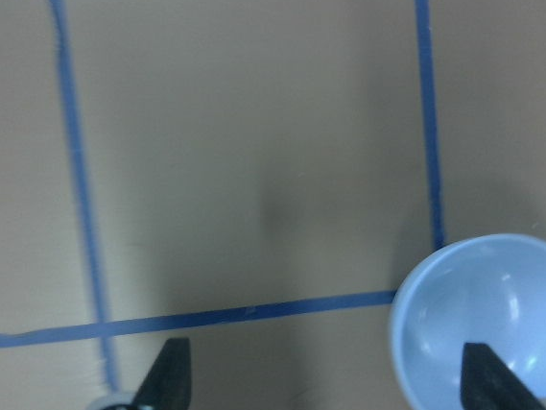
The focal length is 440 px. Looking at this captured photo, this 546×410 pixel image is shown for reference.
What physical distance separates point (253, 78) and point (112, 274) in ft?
0.553

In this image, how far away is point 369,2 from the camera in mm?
311

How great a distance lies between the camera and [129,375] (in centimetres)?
31.8

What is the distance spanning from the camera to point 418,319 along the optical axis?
1.061 ft

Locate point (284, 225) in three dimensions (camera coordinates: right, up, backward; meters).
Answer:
(0.008, -0.014, -0.318)

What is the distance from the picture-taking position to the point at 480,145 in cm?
32.2

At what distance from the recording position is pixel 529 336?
1.032 feet

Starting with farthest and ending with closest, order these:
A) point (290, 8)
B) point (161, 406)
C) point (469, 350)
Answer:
1. point (290, 8)
2. point (469, 350)
3. point (161, 406)

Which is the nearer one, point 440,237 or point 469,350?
point 469,350

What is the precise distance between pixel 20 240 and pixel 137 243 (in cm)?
7.9

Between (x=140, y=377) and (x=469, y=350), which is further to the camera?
(x=140, y=377)

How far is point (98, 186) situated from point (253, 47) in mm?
144

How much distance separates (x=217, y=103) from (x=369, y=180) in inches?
4.76

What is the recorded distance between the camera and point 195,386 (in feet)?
1.057

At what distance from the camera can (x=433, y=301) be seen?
32.4cm

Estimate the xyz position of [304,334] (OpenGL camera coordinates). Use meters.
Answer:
(0.023, -0.094, -0.324)

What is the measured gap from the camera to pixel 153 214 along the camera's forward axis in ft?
1.023

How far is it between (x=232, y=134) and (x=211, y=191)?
4.2 centimetres

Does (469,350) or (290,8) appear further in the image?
(290,8)

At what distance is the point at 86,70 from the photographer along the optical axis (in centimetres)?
30.3

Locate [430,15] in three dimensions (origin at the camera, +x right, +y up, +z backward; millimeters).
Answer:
(112, 134, -314)

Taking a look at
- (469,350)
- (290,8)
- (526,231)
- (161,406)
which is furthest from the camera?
(526,231)

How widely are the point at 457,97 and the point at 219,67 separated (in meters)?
0.171
